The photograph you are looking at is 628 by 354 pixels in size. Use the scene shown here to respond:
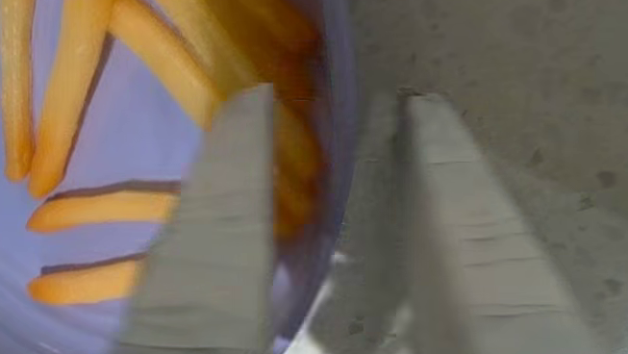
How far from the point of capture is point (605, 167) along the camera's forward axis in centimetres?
14.1

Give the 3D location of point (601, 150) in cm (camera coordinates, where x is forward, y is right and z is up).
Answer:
(14.0, 6.3, 0.6)

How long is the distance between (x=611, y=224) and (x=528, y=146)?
0.025 metres

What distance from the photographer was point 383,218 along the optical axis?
0.161 meters

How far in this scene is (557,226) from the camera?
0.147 m

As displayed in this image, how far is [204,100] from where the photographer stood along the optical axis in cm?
14.9

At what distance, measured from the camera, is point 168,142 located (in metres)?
0.170

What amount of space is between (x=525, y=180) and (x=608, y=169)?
0.017 m

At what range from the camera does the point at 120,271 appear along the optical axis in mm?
185

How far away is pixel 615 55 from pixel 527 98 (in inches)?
0.77

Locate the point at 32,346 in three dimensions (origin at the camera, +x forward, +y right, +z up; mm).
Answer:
(200, -93, -56)

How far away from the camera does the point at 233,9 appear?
0.472ft

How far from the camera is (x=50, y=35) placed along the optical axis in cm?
17.9

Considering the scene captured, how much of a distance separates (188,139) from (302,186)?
4.3 cm

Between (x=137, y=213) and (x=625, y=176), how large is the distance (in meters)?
0.127

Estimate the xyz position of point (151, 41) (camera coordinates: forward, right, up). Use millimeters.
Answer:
(154, -42, 35)

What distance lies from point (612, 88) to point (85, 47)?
12.9cm

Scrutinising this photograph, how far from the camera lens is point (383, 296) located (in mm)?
169
